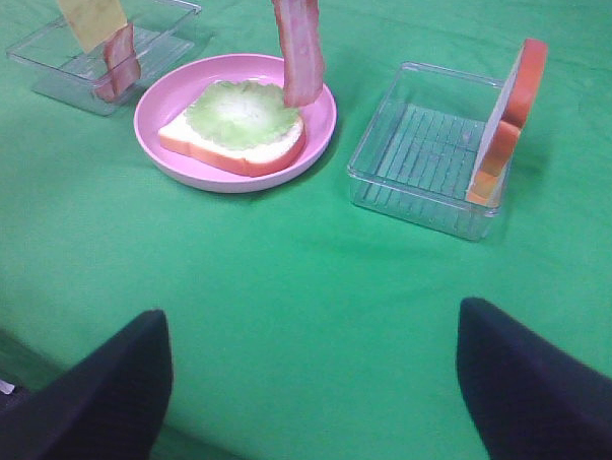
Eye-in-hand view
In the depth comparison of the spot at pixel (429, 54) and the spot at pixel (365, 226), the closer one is the spot at pixel (365, 226).
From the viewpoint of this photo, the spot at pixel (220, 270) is 42.9 centimetres away.
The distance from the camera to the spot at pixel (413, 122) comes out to 55.5 centimetres.
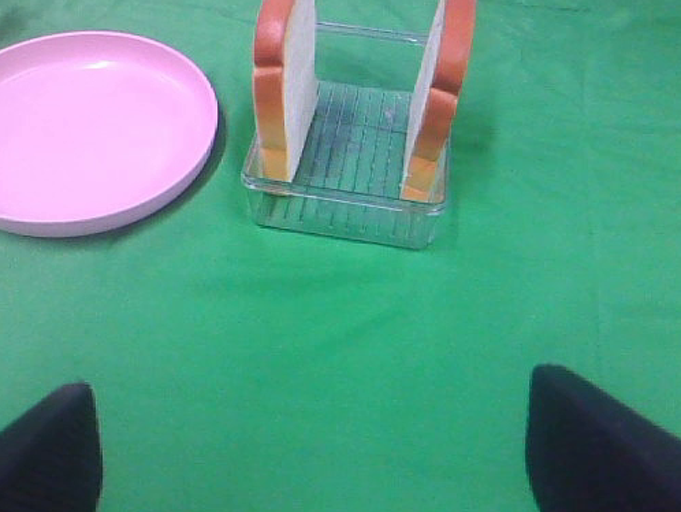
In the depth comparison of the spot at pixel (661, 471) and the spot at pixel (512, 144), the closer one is the spot at pixel (661, 471).
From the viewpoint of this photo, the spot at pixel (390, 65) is 57.5 centimetres away.
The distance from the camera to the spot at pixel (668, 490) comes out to 8.2 centimetres.
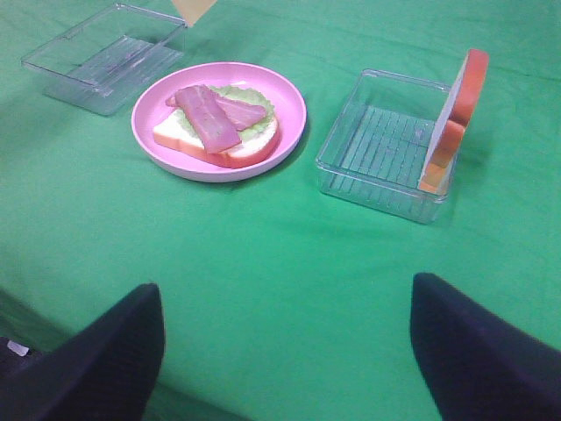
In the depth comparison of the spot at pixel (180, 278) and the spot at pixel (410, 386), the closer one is the spot at pixel (410, 386).
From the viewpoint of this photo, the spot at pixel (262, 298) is 39.3 centimetres away.
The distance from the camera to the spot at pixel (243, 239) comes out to 43.5 centimetres.
